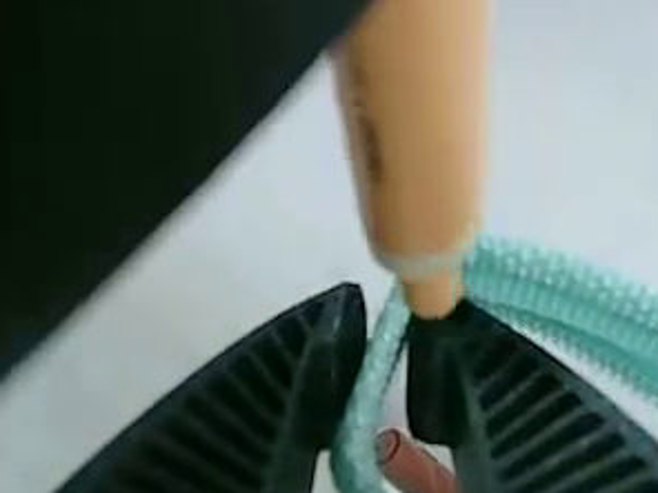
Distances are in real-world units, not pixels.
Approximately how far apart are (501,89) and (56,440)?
0.182 meters

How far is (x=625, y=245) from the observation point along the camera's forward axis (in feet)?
1.052

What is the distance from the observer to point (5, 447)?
0.299 metres

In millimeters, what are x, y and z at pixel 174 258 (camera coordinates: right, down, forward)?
(-48, 4, 322)

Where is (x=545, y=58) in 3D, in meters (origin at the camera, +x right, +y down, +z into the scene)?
(0.079, -0.068, 0.356)

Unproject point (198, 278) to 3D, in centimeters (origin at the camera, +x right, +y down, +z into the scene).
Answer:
(-4.0, 1.0, 31.9)

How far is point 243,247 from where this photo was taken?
32.3cm

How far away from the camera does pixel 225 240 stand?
12.78 inches

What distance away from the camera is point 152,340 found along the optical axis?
311 mm

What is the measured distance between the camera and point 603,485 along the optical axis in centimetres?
9.4

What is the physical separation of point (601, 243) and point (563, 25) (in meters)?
0.092

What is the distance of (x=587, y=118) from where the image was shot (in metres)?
0.344

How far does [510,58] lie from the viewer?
35.6 cm

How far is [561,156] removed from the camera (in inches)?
13.26
